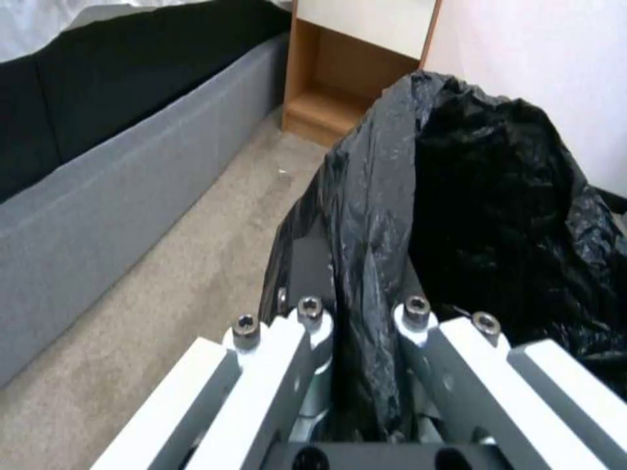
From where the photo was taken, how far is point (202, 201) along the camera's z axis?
76.4 cm

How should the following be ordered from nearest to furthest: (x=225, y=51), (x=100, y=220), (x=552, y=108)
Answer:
(x=100, y=220) < (x=225, y=51) < (x=552, y=108)

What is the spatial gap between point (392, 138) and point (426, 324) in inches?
2.49

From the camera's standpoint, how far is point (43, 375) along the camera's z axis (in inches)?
18.01

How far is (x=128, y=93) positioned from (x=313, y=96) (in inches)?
28.19

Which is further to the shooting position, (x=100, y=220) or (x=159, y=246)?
(x=159, y=246)

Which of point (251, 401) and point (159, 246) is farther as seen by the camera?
point (159, 246)

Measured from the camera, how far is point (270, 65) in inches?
40.26

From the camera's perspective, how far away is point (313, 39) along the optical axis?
1117 millimetres

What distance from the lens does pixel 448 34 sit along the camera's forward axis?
110.8 cm

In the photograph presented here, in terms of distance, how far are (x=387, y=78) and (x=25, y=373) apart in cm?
117.9

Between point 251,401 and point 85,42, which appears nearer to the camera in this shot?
point 251,401

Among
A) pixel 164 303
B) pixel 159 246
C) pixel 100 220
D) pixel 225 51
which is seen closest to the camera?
pixel 100 220

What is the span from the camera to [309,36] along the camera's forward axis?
42.19 inches

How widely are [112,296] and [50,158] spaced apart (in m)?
0.203

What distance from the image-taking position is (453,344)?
0.261 feet

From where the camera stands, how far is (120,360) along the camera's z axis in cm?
49.3

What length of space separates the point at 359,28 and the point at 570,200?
812 mm

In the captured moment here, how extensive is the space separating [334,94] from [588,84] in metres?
0.843

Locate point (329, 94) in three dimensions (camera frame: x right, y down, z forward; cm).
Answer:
(6.4, -39.1, 118.7)

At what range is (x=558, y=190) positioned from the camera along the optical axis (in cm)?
18.3

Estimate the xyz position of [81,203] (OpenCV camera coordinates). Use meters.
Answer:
(-0.342, -0.033, 0.468)

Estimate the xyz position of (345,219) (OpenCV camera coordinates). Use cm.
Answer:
(1.2, -0.4, 11.9)
